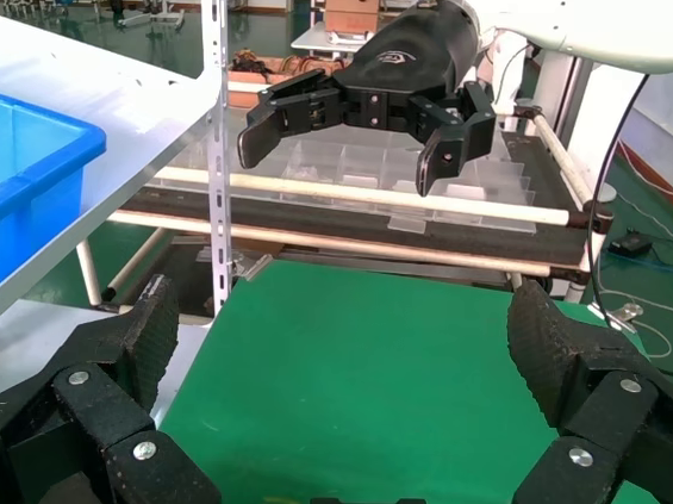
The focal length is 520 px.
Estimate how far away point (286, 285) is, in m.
0.85
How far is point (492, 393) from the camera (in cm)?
67.9
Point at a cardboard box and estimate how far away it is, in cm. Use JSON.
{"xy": [349, 7], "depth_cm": 309.7}
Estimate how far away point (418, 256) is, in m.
1.00
